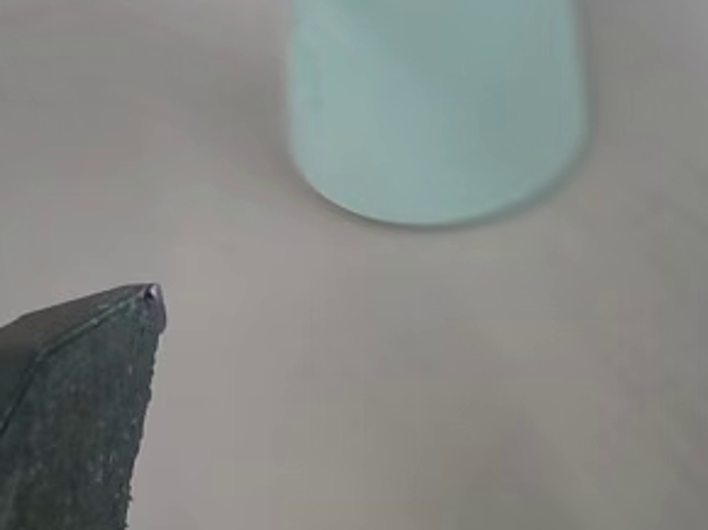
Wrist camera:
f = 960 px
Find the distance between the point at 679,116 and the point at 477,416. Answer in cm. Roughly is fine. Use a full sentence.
The distance of the point at 679,116 from the point at 477,416 is about 11 cm.
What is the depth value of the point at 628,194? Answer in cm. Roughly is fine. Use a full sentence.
The camera sees the point at 628,194 at a depth of 23 cm.
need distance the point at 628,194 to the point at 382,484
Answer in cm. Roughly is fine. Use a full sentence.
Measured point to point, the point at 628,194 and the point at 382,484 are 10 cm apart.
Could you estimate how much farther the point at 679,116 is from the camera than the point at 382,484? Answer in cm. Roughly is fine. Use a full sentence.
Seen from the camera, the point at 679,116 lies further off than the point at 382,484 by about 6 cm.
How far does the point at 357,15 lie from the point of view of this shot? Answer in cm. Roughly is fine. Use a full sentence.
The point at 357,15 lies at roughly 21 cm from the camera.
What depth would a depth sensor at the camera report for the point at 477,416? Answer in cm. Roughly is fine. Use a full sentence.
The point at 477,416 is at a depth of 19 cm.
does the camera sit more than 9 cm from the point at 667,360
yes
